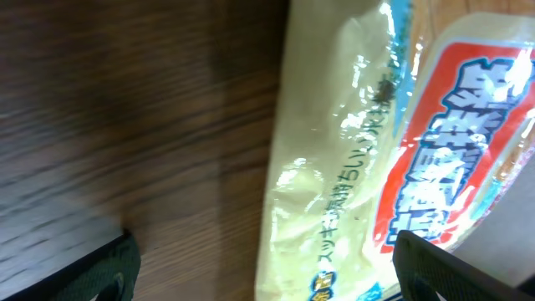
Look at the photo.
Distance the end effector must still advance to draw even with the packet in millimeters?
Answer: Approximately 14 mm.
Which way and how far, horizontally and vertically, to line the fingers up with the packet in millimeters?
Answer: Move 47 mm to the right and 31 mm up.
